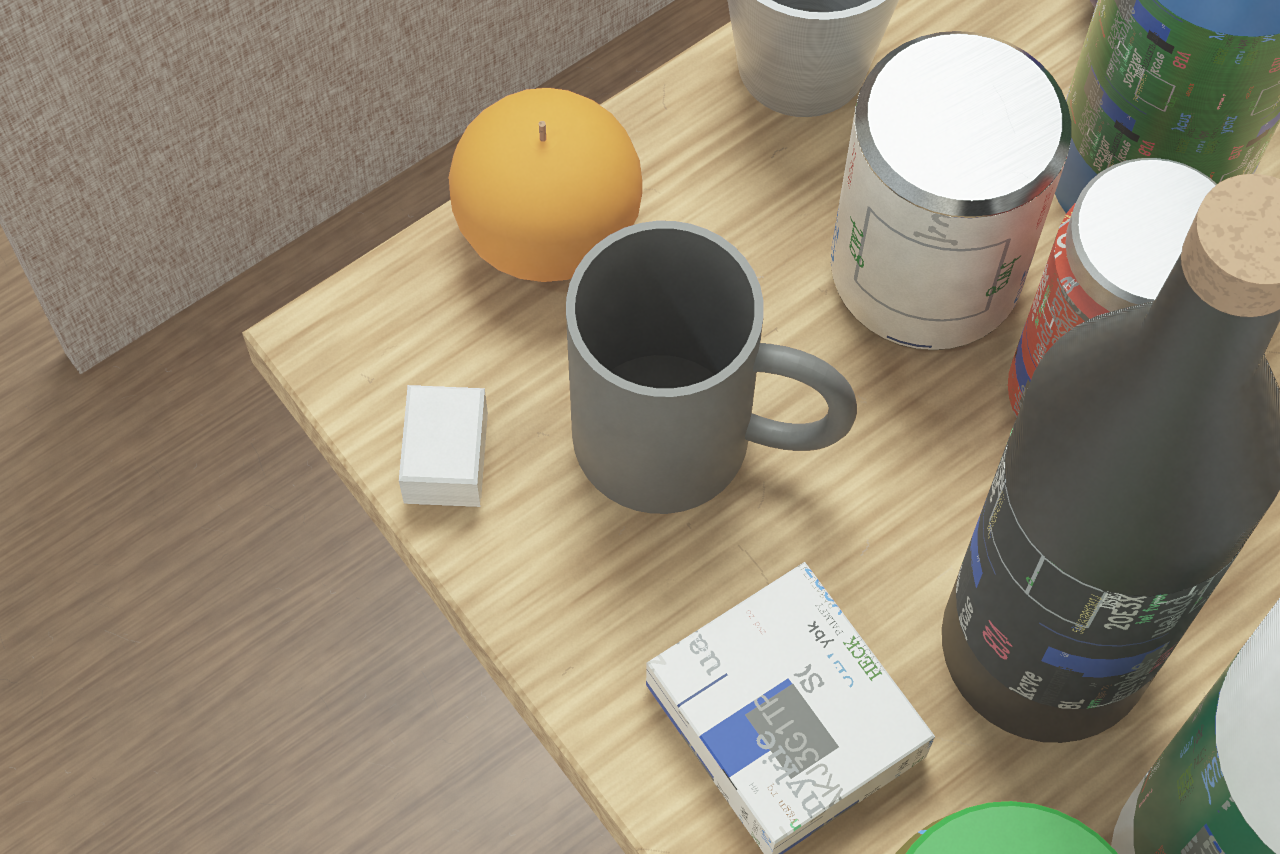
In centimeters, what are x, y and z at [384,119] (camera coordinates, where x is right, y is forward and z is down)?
(-17.1, 154.6, -20.6)

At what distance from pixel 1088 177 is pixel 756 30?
0.446ft

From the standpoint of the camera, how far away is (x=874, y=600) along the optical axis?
830mm

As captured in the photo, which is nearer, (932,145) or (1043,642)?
(1043,642)

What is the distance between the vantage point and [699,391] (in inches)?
29.60

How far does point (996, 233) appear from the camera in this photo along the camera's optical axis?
2.585 ft

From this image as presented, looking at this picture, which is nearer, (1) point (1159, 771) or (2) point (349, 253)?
(1) point (1159, 771)

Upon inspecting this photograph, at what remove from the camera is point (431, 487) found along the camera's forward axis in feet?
2.715

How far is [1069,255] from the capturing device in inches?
29.69

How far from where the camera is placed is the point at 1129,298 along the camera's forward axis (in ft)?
2.421

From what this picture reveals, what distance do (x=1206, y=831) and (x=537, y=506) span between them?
11.02 inches

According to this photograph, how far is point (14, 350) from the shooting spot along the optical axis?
1.557m

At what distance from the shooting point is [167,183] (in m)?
1.439

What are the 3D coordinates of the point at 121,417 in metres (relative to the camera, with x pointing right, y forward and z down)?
(-0.345, 1.537, -0.006)

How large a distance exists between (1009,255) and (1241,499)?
19.8cm

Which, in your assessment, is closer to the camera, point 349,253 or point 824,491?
point 824,491

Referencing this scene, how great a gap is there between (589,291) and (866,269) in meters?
0.111
